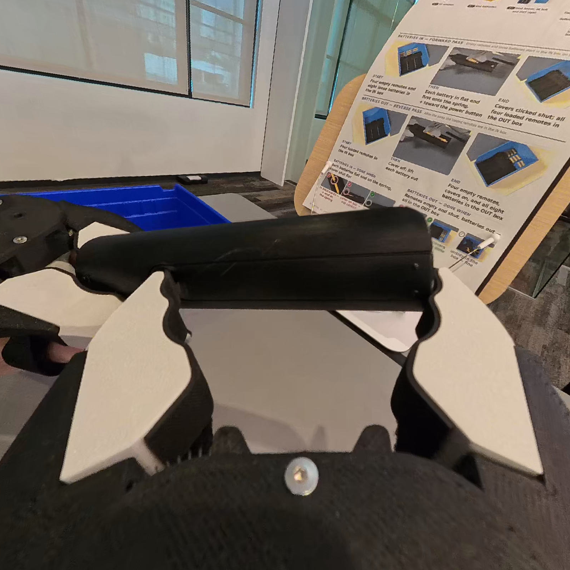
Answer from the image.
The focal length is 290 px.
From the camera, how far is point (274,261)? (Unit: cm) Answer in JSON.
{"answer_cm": 11.5}
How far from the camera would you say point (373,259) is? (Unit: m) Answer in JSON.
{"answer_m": 0.106}
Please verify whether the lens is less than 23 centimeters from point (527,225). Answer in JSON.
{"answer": false}
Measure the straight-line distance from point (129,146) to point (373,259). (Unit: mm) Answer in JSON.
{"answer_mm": 3092}
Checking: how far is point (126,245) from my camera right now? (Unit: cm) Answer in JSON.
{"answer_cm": 14.9}
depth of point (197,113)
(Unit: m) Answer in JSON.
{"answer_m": 2.814}
